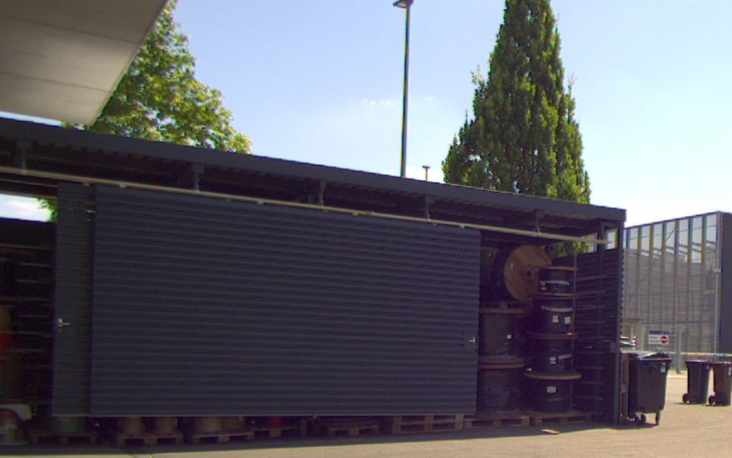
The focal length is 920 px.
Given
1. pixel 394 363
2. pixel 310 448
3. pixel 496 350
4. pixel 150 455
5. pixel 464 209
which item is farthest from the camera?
pixel 464 209

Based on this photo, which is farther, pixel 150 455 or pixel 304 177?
pixel 304 177

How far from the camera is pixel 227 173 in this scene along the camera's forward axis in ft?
45.3

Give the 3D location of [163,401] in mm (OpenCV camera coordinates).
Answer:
(-2535, 2137, 12250)

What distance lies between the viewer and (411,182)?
45.3ft

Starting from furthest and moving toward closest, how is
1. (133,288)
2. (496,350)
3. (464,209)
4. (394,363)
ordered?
(464,209) → (496,350) → (394,363) → (133,288)

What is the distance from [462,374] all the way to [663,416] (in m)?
3.90

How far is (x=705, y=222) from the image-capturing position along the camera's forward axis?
2052 inches

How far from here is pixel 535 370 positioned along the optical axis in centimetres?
1497

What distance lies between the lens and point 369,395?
13245 mm

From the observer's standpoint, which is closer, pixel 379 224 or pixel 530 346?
pixel 379 224

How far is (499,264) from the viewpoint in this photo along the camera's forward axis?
52.7ft

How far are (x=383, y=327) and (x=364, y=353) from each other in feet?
1.51

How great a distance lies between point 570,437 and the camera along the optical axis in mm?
12114

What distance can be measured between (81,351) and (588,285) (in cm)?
809

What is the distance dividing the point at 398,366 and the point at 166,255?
347 centimetres

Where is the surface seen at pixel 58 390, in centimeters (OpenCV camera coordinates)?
(-367, 193, 1198)

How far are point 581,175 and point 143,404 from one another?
1212cm

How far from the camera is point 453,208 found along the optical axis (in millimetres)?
16203

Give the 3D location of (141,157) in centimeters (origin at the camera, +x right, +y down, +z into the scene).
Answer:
(-291, -87, 1346)

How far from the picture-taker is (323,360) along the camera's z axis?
13.1 metres

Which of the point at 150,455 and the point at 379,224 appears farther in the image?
the point at 379,224

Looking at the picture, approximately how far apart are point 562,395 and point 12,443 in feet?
28.5
